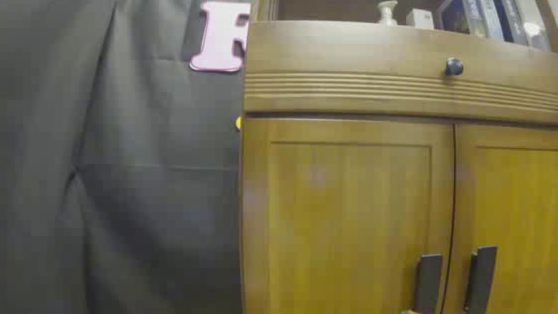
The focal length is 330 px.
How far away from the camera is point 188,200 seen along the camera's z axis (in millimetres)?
921

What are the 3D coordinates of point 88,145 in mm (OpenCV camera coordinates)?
(-591, -46, 862)

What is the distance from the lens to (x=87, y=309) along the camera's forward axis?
709 mm

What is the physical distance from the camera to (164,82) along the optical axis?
3.217ft

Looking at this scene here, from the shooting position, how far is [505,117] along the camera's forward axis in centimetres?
39.7

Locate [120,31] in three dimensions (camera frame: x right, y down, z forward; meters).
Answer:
(-0.578, -0.512, 0.967)

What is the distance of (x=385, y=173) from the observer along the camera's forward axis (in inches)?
16.27

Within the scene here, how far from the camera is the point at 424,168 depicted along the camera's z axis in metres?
0.410

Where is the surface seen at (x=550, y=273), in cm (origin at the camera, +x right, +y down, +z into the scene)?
(47.1, 22.9, 37.1)

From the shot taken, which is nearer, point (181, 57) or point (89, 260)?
point (89, 260)

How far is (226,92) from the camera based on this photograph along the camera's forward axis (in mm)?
1007

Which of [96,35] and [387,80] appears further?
[96,35]

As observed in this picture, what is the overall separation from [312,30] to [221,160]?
609 millimetres

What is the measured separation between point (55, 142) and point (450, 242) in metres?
0.944

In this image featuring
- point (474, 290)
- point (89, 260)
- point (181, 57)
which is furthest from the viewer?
point (181, 57)

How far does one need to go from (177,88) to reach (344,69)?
712 millimetres

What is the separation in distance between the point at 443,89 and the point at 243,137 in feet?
0.980

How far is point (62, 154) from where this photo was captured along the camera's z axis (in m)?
0.742

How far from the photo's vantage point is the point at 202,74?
1011mm

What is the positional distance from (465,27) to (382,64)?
14.22 inches

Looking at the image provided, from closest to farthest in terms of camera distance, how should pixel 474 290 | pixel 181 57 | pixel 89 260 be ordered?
pixel 474 290 < pixel 89 260 < pixel 181 57

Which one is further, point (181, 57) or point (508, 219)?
point (181, 57)

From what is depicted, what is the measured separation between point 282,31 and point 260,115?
150mm
